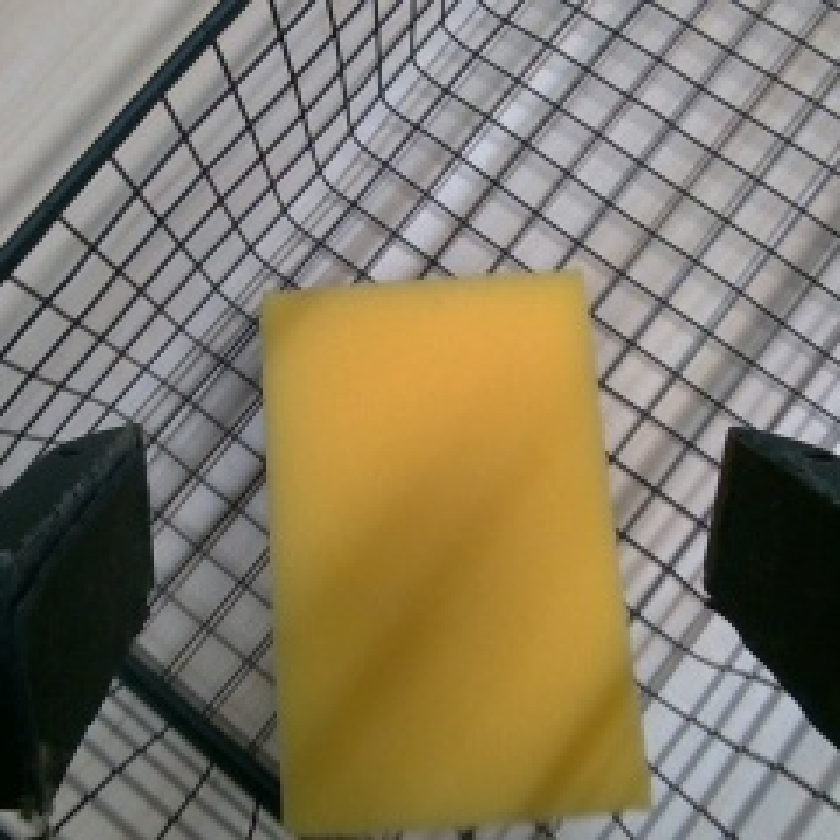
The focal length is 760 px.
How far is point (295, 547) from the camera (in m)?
0.15
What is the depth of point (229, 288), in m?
0.19
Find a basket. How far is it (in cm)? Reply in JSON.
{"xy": [803, 173], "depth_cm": 19.0}
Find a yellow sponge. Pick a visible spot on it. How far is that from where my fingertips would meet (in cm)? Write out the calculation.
Where the fingertips would meet: pixel (429, 470), depth ≈ 11.4 cm
Yellow sponge: pixel (460, 691), depth ≈ 14.3 cm
Ahead = object depth - fingertip depth = 14.3 - 11.4 = 2.9 cm
Right of the fingertips ≈ 0.8 cm
Down from the fingertips ≈ 4.3 cm
Total distance = sqrt(ahead^2 + right^2 + down^2) = sqrt(2.9^2 + 0.8^2 + 4.3^2) = 5.2 cm
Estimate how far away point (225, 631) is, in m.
0.18
